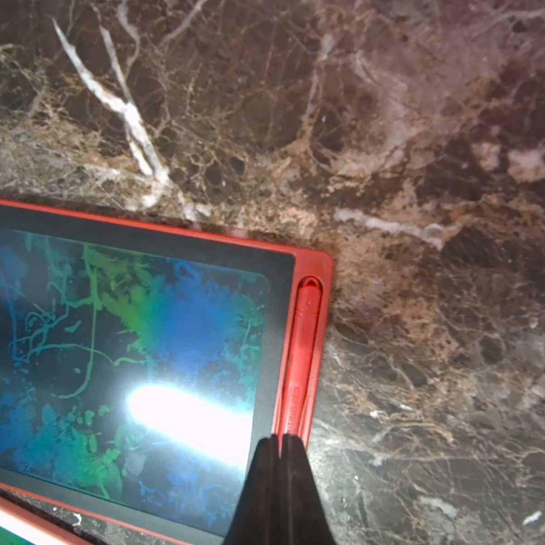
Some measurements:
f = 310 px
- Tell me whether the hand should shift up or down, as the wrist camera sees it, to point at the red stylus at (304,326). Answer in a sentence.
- In image space, the end effector points at the red stylus at (304,326) after moving up.
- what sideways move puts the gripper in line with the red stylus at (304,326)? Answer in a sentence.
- The TCP must translate sideways to align with the red stylus at (304,326), by 1.1 centimetres to the right.
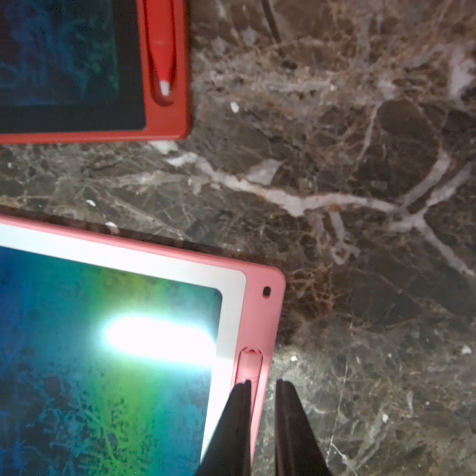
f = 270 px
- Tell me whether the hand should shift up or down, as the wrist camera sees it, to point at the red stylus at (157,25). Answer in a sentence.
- In image space, the end effector points at the red stylus at (157,25) after moving up.
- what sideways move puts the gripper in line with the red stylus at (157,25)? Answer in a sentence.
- The TCP must translate sideways to align with the red stylus at (157,25), by 3.7 centimetres to the left.
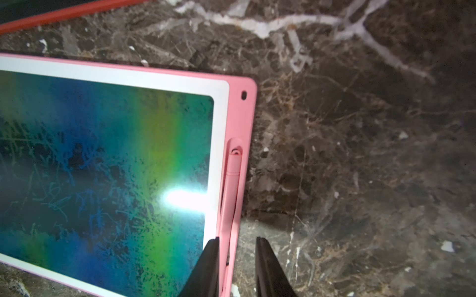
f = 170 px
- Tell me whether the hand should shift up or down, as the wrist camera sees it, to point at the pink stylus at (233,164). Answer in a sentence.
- In image space, the end effector points at the pink stylus at (233,164) after moving up.
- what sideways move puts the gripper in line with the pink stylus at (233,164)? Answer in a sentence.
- The TCP must translate sideways to align with the pink stylus at (233,164), by 0.2 centimetres to the left.
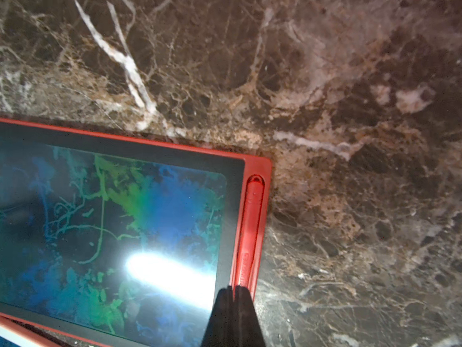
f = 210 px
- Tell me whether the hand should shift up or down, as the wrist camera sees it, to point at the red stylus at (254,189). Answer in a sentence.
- In image space, the end effector points at the red stylus at (254,189) after moving up.
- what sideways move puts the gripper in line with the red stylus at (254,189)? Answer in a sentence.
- The TCP must translate sideways to align with the red stylus at (254,189), by 1.3 centimetres to the right.
